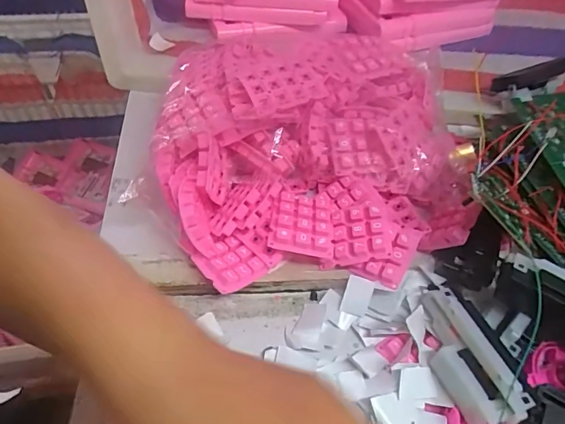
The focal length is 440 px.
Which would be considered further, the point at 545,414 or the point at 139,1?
the point at 139,1

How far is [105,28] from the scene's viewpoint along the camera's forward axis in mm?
430

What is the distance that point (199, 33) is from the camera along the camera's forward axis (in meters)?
0.515

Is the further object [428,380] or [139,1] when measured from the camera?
[139,1]

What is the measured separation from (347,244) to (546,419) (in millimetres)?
170

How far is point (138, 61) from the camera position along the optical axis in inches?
18.61

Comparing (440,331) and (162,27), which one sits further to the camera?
(162,27)

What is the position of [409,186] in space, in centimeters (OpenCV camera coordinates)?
(11.1, -2.2, 38.1)

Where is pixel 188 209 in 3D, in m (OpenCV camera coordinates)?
(-0.066, -0.002, 0.308)

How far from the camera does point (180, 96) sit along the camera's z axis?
1.196 ft

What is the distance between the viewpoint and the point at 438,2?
0.500 m

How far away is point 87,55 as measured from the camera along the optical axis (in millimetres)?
1062

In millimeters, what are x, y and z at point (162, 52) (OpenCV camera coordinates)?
(-135, -181, 495)

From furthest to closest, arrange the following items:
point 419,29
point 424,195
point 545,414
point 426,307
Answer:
1. point 419,29
2. point 424,195
3. point 426,307
4. point 545,414

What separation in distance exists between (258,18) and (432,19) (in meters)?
0.205

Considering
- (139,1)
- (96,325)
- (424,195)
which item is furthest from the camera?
(139,1)

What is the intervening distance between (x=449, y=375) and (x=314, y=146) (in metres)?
0.196

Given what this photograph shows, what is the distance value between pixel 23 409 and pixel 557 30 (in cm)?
73.5

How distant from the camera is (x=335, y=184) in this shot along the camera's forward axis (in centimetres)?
37.8

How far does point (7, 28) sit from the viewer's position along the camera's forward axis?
40.29 inches

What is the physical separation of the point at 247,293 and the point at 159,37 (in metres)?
0.329

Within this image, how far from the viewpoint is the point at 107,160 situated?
129.7cm

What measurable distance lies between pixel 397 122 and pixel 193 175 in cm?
17.2
